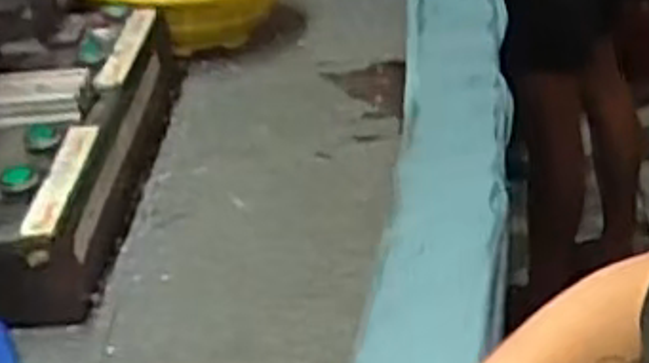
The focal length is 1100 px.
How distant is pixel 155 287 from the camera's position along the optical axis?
2.881 ft

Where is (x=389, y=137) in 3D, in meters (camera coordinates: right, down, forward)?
(0.062, -0.041, 1.039)

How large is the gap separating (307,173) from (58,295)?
0.253 metres

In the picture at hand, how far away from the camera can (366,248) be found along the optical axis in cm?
88.3

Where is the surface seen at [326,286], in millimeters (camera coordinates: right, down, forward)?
(2, 80, 845)

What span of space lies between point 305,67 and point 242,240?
1.067 feet

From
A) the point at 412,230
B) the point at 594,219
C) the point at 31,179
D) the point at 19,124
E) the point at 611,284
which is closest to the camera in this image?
the point at 611,284

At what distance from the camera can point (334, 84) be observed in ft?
3.750

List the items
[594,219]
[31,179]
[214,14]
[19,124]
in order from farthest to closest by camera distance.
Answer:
[594,219] → [214,14] → [19,124] → [31,179]

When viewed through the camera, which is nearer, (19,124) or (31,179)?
(31,179)

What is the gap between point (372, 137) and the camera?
105.0cm

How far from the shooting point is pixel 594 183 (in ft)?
6.690

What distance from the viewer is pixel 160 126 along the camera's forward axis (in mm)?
1128

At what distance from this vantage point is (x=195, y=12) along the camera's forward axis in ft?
4.027

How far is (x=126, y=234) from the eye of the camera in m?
0.938

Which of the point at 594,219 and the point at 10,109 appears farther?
the point at 594,219

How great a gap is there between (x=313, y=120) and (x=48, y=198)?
12.09 inches

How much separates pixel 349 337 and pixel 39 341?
0.226 metres

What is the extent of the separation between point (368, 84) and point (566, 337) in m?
0.739

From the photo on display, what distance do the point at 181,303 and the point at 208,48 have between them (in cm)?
45.8

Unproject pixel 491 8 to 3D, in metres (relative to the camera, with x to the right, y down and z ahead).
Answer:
(0.182, -0.189, 1.187)

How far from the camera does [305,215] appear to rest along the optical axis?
3.085 feet
